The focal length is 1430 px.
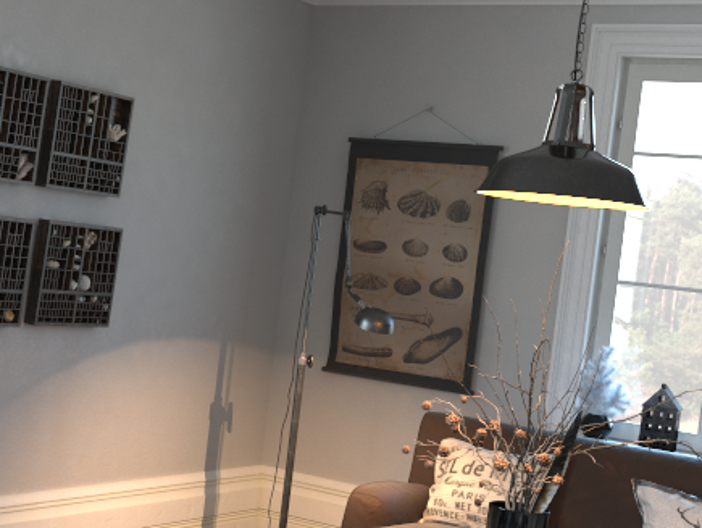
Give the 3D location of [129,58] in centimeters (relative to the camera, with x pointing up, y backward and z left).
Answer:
(85, -590, 92)

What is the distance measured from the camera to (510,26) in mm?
6643

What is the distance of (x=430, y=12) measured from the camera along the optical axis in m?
6.84

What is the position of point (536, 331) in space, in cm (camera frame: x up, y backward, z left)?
(-30, -651, -82)

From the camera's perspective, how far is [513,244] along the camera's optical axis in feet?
21.6

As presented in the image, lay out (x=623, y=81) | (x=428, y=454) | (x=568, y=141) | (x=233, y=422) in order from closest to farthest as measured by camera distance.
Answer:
(x=568, y=141), (x=428, y=454), (x=623, y=81), (x=233, y=422)

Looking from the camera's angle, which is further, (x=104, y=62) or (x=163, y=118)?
(x=163, y=118)

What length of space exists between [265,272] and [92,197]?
1414 mm

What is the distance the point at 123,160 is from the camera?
19.1 feet

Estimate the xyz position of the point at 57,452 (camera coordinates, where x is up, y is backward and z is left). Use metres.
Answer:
(-0.77, -5.74, 1.20)

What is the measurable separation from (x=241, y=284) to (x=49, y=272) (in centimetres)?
148

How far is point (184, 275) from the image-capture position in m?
6.40

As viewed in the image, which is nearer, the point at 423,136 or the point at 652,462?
the point at 652,462

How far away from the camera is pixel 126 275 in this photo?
603 centimetres

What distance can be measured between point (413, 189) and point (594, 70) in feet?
3.20

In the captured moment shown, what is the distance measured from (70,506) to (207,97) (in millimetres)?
1920

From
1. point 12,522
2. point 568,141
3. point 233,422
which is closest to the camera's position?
point 568,141

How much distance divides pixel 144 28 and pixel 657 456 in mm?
2682

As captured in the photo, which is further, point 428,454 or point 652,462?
point 428,454

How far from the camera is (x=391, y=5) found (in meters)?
6.94

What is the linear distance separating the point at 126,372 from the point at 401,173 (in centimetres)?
165

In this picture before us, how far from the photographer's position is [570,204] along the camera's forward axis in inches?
177

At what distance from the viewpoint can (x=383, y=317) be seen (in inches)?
205
